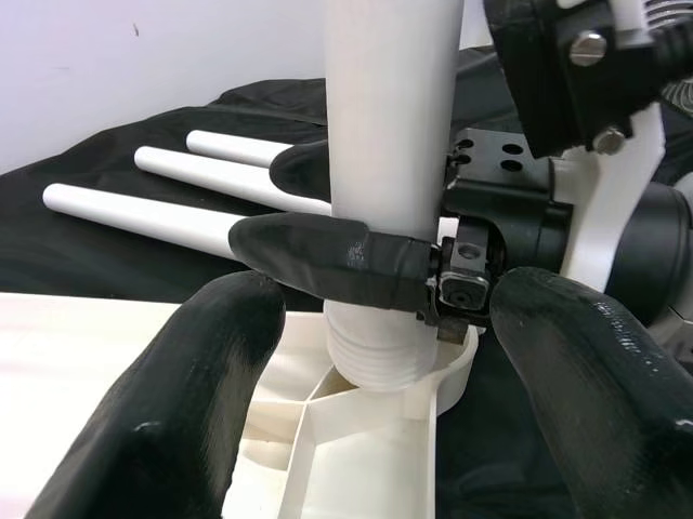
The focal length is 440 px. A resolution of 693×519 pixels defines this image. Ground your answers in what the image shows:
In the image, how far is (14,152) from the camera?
0.463 m

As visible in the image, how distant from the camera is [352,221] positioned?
0.433 ft

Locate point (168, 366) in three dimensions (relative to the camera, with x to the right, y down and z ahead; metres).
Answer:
(-0.026, 0.015, 0.061)

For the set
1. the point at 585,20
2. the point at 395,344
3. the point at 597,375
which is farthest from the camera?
the point at 395,344

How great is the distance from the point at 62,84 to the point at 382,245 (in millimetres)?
527

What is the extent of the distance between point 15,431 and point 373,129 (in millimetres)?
250

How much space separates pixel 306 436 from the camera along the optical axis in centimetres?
20.1

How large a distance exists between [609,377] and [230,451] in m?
0.058

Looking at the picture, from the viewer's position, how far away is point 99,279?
0.320 meters

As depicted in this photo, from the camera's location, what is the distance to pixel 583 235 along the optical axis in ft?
0.375

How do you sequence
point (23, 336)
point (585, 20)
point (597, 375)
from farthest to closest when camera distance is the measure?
point (23, 336) > point (585, 20) > point (597, 375)

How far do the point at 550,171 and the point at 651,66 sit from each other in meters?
0.040

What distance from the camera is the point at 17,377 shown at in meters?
0.246

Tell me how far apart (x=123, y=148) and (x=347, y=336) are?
449 mm

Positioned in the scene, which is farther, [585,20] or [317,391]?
[317,391]

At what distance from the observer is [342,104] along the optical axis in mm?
122

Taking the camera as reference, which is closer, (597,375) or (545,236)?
(597,375)

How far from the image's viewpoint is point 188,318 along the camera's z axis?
7.0 cm

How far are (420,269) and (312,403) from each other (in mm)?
106

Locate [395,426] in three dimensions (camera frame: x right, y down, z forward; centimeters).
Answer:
(2.1, 8.1, 21.1)

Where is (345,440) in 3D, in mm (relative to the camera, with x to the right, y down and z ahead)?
(-3, 87, 208)

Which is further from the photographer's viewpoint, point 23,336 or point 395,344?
point 23,336

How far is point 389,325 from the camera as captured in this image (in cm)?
15.4
